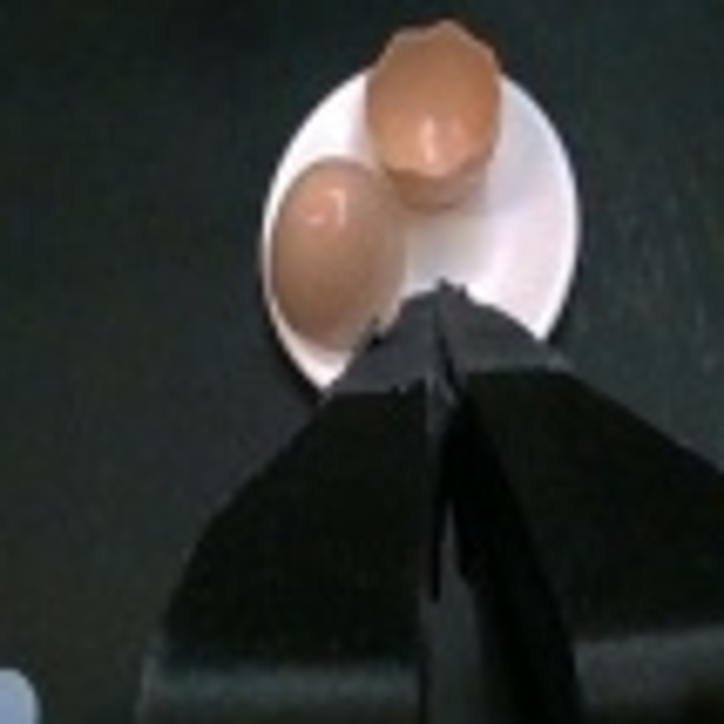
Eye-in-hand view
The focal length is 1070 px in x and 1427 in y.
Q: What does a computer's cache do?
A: It keeps frequently used data close at hand so it can be accessed faster.
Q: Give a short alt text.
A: Gripper above brown eggshells on a white dish
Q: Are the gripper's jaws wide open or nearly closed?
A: Nearly closed
Q: Work out how far the small plate @ (504, 233) is from the camera's viewpoint.
A: 0.342m.
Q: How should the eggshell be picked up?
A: Gently, with a light grip
